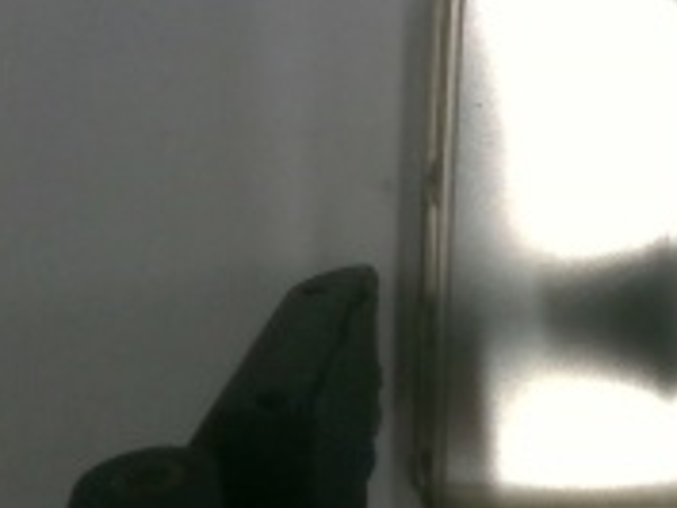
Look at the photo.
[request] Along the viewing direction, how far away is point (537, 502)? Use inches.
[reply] Approximately 4.6 inches.
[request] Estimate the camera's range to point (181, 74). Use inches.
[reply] 4.3 inches or so.
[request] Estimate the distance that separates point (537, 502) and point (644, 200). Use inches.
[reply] ~1.8 inches
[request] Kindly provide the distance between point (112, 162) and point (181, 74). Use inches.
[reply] Looks like 0.6 inches.
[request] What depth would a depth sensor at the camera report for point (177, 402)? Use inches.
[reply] About 4.6 inches.
